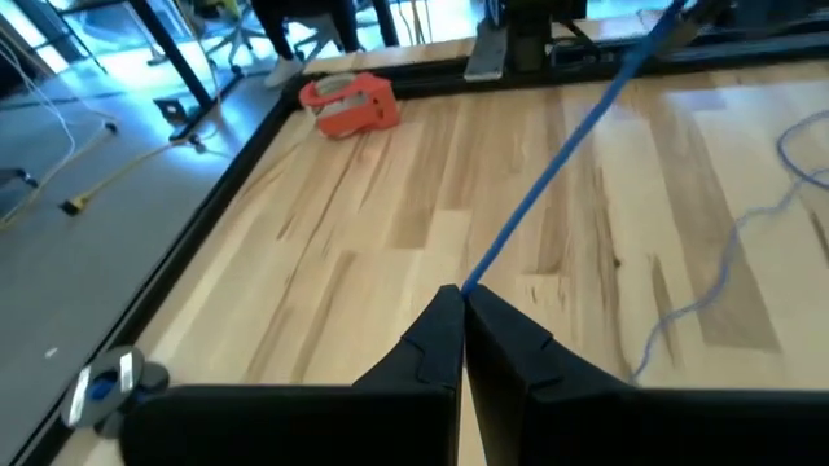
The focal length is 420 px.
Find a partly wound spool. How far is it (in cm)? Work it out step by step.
Position in the image: (350, 101)
Edges: (308, 111), (392, 95)
Apparent span = √((392 − 308)² + (111 − 95)²) = 86 px
Actual span ≈ 11.4 cm
Distance from the camera = focal length × actual span / apparent span = 420 × 11.4 / 86 = 55.7 cm
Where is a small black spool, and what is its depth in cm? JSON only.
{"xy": [119, 379], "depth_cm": 34.0}
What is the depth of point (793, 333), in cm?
27.7
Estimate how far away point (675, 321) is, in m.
0.30
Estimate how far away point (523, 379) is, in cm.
6.0
